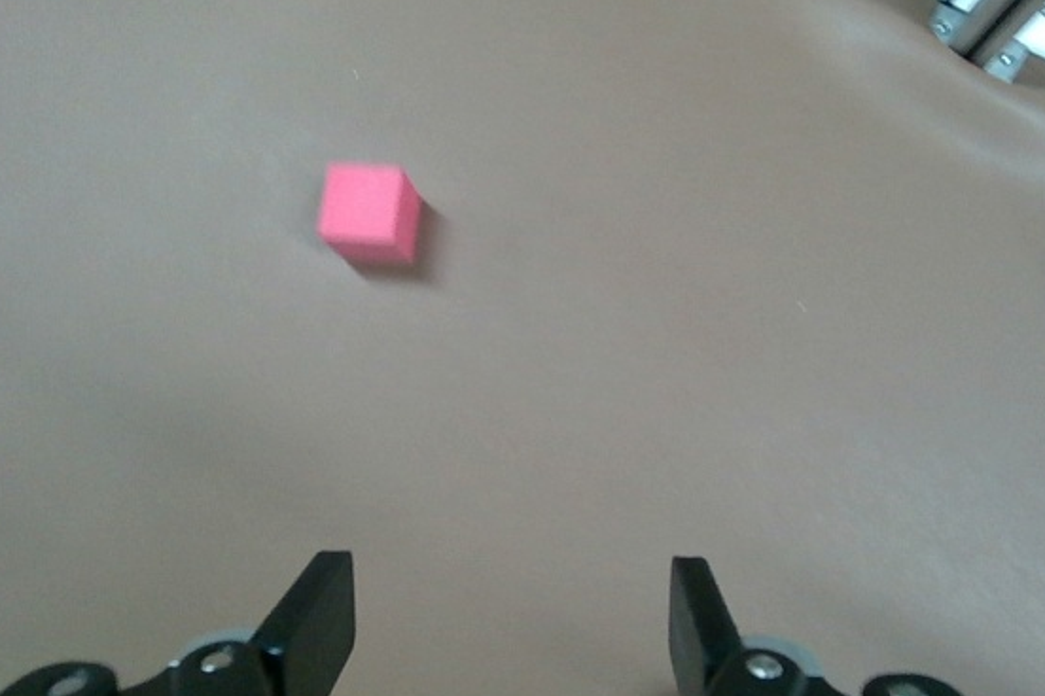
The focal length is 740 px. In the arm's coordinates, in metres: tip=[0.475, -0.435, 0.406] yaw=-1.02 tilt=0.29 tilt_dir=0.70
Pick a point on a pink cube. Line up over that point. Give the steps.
Pink cube: pixel (371, 203)
Where the gripper would land: (571, 522)
Error right in the image ≈ -0.146 m
Error up in the image ≈ 0.242 m
Image right, in the arm's axes = (cos(yaw), sin(yaw)) = (cos(-1.02), sin(-1.02)) = (0.523, -0.852)
Image up, in the arm's axes = (-sin(yaw), cos(yaw)) = (0.852, 0.523)
Move = error right × image right + error up × image up = -0.146 × (0.523, -0.852) + 0.242 × (0.852, 0.523) = (0.130, 0.251) m
Goal = tip + move = (0.475, -0.435) + (0.130, 0.251) = (0.605, -0.184) m
Distance to move = √(0.130² + 0.251²) = 0.283 m
Lined up already (within 0.02 m)? 0.283 ≥ 0.02, so no
